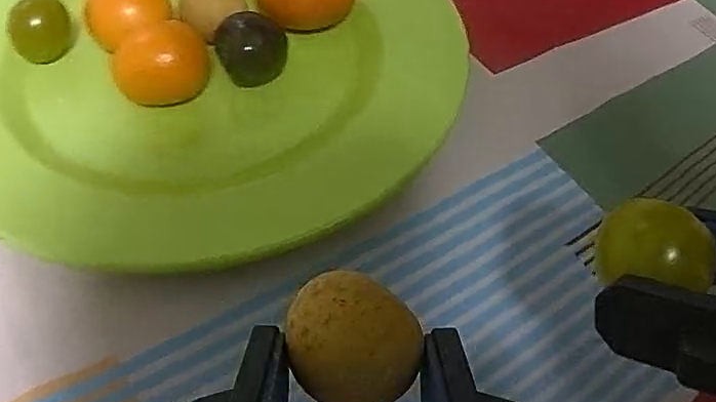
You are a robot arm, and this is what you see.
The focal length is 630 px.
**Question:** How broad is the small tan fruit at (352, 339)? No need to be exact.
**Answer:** Approximately 1 inch

